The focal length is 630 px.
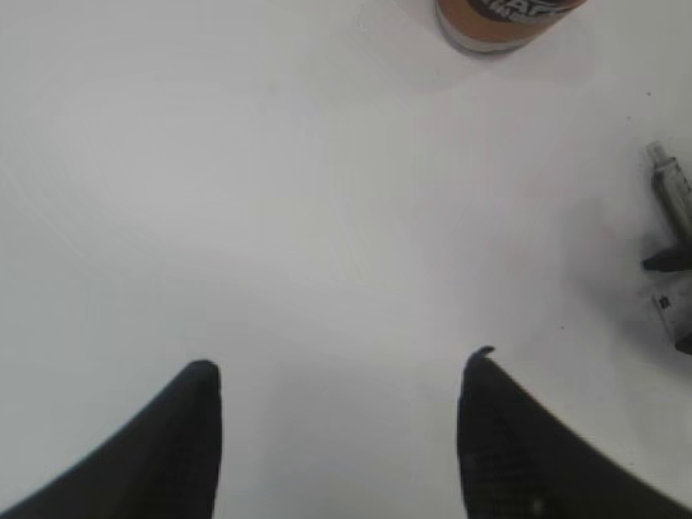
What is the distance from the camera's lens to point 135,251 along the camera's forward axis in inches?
11.44

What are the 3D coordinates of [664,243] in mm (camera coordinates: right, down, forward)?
(167, -9, 337)

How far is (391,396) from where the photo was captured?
312mm

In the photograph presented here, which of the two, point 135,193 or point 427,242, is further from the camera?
point 427,242

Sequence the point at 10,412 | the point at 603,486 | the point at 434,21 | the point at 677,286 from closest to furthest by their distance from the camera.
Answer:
the point at 603,486 → the point at 10,412 → the point at 434,21 → the point at 677,286

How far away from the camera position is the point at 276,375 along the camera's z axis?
0.992 ft

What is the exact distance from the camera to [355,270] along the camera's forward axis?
30.9 centimetres

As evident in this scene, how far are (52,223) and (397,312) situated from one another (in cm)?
16.7

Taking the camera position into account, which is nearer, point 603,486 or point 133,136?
point 603,486

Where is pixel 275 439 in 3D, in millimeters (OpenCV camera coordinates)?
(-34, 85, 303)

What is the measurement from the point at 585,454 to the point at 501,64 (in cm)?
26.9

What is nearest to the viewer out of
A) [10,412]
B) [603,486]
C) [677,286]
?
[603,486]

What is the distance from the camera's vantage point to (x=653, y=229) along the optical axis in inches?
13.21

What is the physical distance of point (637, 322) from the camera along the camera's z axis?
1.097ft

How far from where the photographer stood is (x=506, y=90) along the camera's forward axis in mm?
321

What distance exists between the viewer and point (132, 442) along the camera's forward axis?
8.8cm

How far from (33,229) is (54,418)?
3.38 inches

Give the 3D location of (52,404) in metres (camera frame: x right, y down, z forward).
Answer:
(-0.133, 0.065, 0.285)

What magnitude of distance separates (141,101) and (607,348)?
0.262 m

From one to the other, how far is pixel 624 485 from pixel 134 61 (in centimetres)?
27.6

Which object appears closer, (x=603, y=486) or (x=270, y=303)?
(x=603, y=486)

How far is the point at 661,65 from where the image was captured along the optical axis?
33.6cm

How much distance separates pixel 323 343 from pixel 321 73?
132mm
